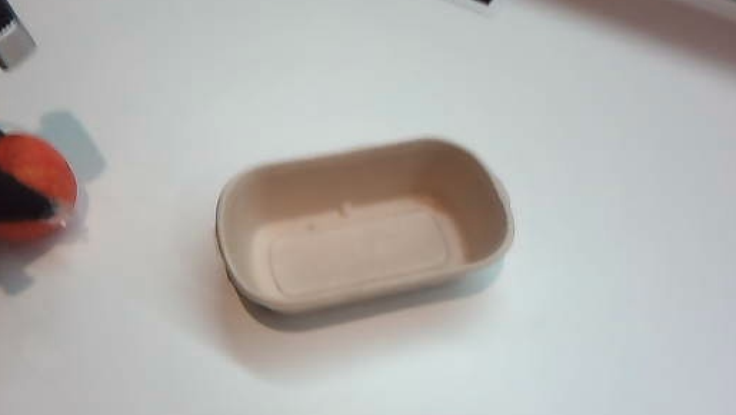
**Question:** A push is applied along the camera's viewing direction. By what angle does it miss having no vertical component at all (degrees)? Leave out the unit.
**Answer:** 53

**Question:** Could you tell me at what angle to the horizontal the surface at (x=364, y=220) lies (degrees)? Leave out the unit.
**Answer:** 2

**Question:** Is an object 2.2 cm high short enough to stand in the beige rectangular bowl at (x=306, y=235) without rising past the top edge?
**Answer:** Yes

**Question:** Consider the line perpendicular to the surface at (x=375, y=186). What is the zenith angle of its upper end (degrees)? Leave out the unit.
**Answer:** 75

